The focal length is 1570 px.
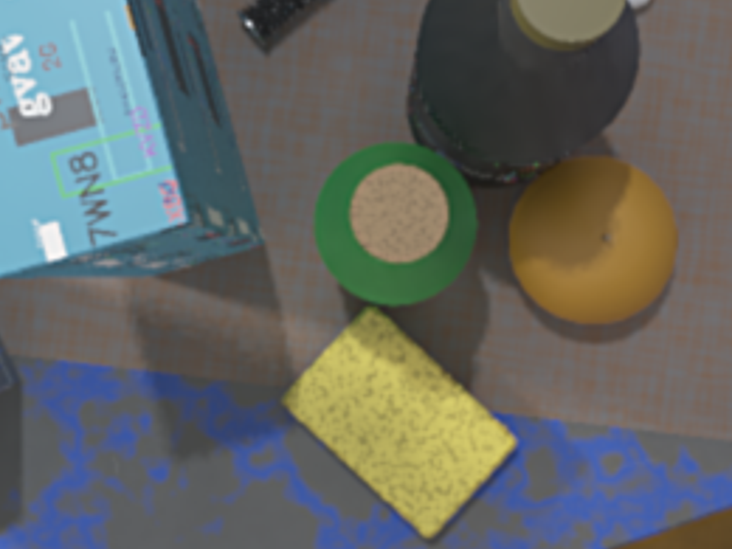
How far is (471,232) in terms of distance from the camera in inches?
22.49

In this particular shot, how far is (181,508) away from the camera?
71.6 cm

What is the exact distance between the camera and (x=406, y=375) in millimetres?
686

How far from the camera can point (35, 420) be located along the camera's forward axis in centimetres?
71.6
